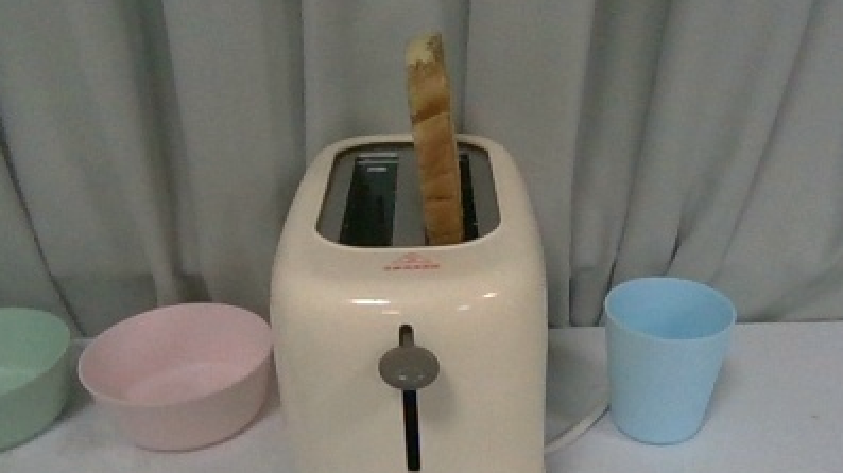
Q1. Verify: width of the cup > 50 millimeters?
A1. yep

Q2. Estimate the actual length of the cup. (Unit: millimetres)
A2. 103

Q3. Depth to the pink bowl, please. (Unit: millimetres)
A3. 583

